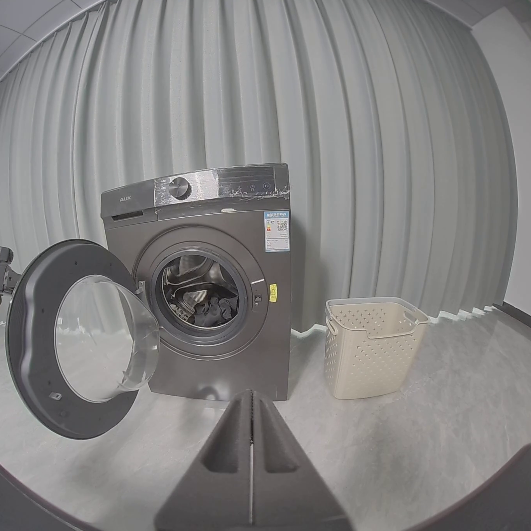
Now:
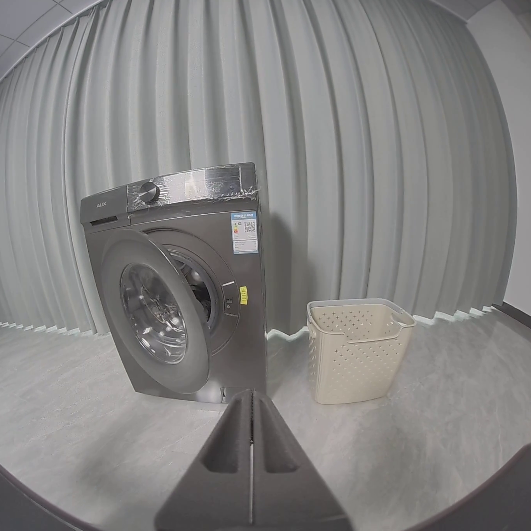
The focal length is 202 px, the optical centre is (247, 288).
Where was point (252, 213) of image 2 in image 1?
[285, 213]
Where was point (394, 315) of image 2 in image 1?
[406, 313]
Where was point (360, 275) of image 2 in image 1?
[371, 275]
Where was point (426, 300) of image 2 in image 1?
[431, 300]
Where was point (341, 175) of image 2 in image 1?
[354, 178]
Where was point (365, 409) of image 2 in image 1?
[381, 403]
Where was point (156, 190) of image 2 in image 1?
[187, 186]
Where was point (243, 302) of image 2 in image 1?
[272, 300]
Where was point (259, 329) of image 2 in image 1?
[286, 326]
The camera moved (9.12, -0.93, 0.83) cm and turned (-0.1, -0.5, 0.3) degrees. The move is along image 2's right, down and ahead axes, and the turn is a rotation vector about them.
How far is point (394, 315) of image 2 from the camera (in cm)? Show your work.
Match in image 1: (406, 313)
Lens distortion: too large to triangulate
Depth ~ 71.5 cm
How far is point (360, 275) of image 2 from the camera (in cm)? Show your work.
Match in image 1: (371, 275)
Lens distortion: too large to triangulate
Depth ~ 106.6 cm
